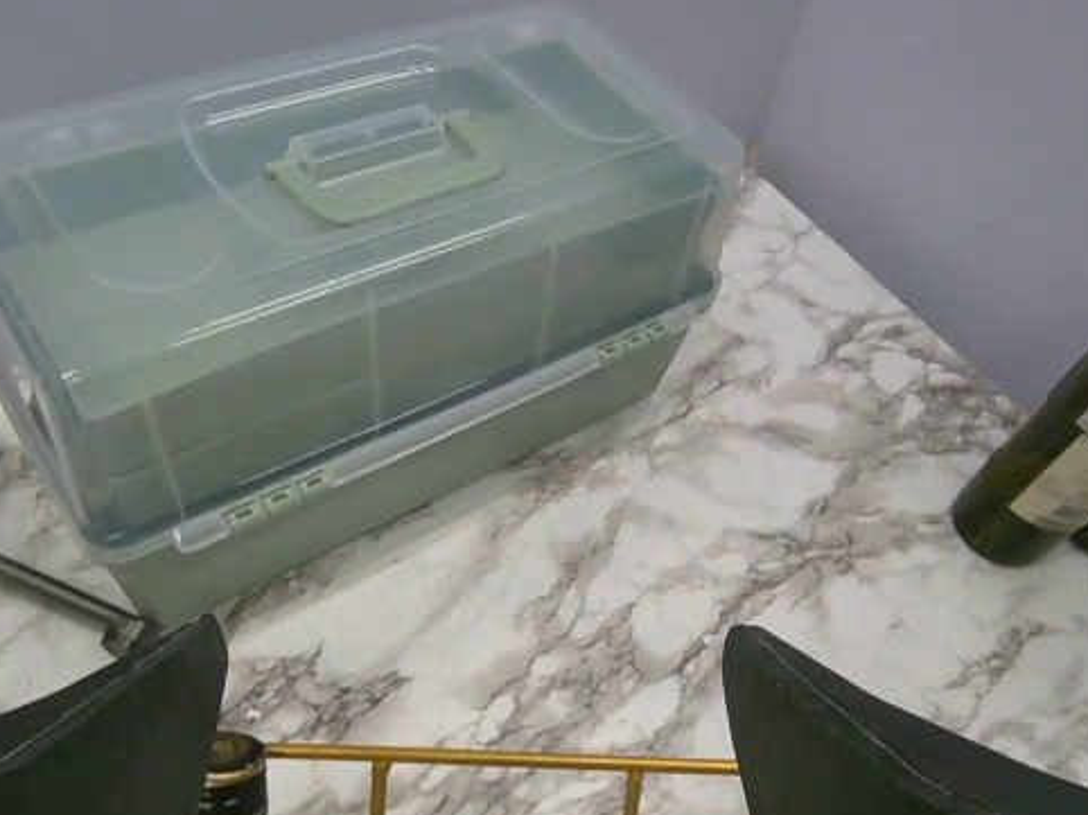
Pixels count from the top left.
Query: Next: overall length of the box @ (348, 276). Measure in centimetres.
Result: Looks like 41.1 centimetres.
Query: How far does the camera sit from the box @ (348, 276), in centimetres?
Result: Close to 40.5 centimetres.
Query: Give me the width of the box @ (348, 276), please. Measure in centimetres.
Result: My estimate is 26.7 centimetres.
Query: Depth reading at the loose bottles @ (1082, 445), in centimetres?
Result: The camera is 53.1 centimetres from the loose bottles @ (1082, 445).
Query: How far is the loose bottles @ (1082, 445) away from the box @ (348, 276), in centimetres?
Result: That's roughly 44.3 centimetres.
